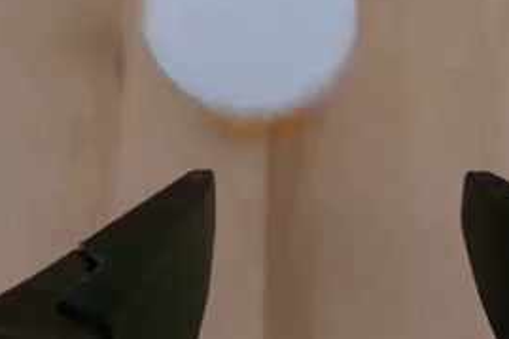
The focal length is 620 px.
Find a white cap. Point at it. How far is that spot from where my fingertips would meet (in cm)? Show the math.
Where the fingertips would meet: at (348, 196), depth: about 10.9 cm
White cap: at (248, 8), depth: about 11.9 cm
Forward = object depth - fingertip depth = 11.9 - 10.9 = 1.0 cm
Right of the fingertips: about -1.8 cm
Down from the fingertips: about -3.4 cm
Straight-line distance = sqrt(forward^2 + right^2 + down^2) = sqrt(1.0^2 + (-1.8)^2 + (-3.4)^2) = 4.0 cm
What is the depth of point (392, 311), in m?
0.171
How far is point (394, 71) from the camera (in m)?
0.183
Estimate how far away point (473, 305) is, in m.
0.172
